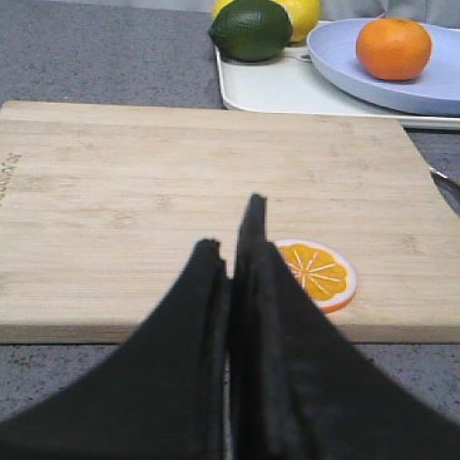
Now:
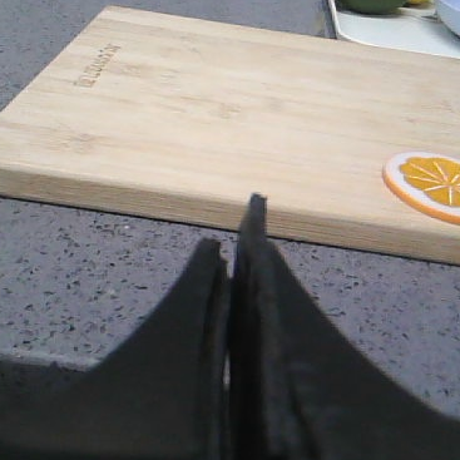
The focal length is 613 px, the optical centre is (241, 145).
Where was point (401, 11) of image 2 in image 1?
[283, 53]
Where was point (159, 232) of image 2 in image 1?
[68, 357]
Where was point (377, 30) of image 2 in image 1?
[260, 81]
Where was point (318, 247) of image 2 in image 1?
hidden
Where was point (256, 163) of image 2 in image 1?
[146, 276]
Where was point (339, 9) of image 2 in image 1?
[226, 61]
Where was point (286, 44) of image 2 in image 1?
[174, 124]
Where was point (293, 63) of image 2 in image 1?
[180, 147]
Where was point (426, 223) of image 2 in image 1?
hidden
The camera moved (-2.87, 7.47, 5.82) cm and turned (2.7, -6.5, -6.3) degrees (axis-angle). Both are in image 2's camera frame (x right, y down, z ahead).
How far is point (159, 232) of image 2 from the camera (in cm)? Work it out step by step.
Same point in image 1: (68, 357)
Lens distortion: small
Without the rotation = (68, 357) rotated by (-2.7, 6.5, 6.3) degrees = (115, 367)
Parallax in y = 367 − 232 = 135 px
Pixels from centre = 367 − 145 = 222 px
Depth = (focal length × move down − pixels from centre × move ahead) / parallax = (613 × 7.47 − 222 × 5.82) / 135 = (4579.11 − 1292.04) / 135 = 3287.07 / 135 = 24.3 cm
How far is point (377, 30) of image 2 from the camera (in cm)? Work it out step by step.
Same point in image 1: (260, 81)
Lens distortion: small
Without the rotation = (260, 81) rotated by (-2.7, 6.5, 6.3) degrees = (335, 116)
Parallax in y = 116 − 30 = 86 px
Pixels from centre = 116 − 145 = -29 px
Depth = (focal length × move down − pixels from centre × move ahead) / parallax = (613 × 7.47 − (-29) × 5.82) / 86 = (4579.11 − (-168.78)) / 86 = 4747.89 / 86 = 55.2 cm
